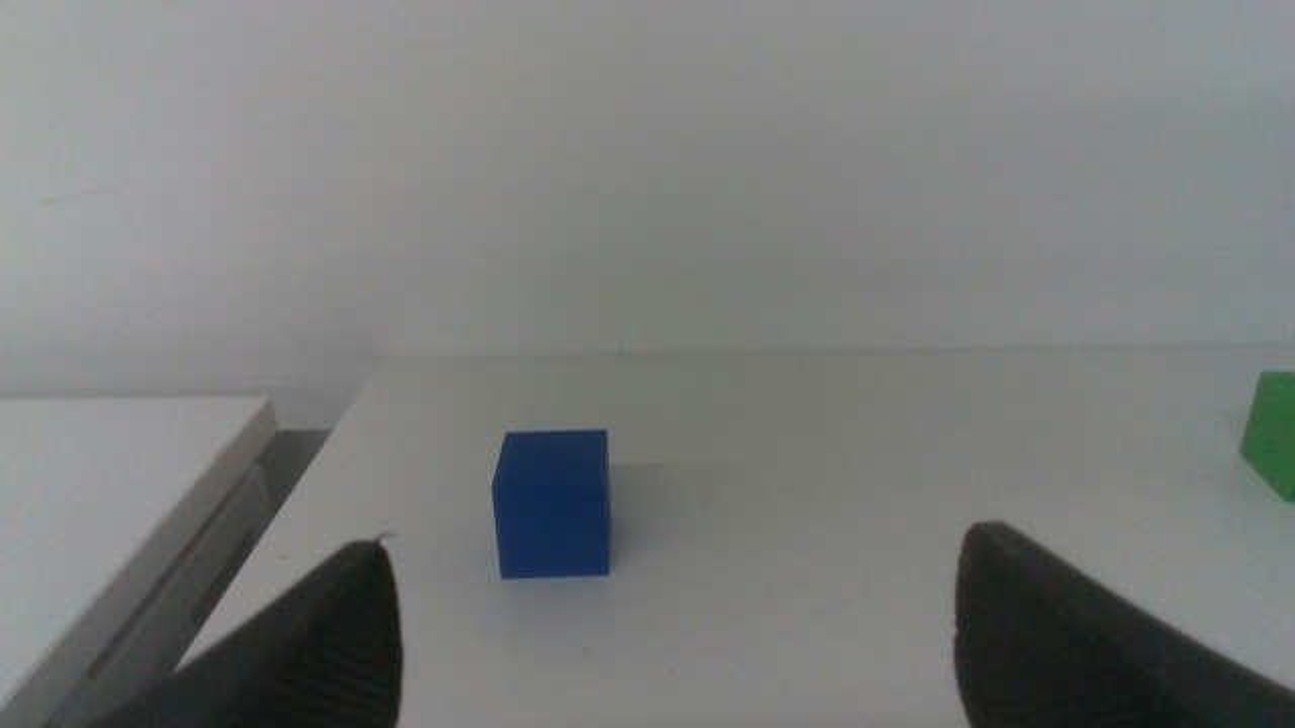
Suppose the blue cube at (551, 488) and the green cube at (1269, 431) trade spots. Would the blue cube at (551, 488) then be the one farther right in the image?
Yes.
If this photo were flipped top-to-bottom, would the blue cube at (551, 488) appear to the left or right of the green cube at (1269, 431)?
Left.
